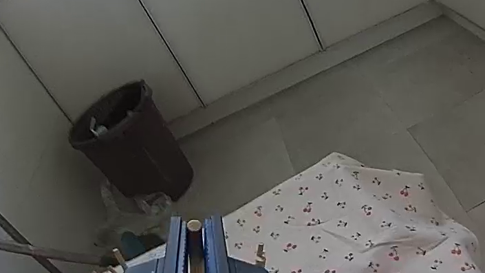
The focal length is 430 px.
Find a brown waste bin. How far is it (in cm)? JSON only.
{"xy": [121, 133], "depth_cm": 101.9}
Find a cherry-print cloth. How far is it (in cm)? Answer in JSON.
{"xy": [362, 248], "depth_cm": 46.1}
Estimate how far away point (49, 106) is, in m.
1.258
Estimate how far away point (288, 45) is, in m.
1.228
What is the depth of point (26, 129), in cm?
109.2
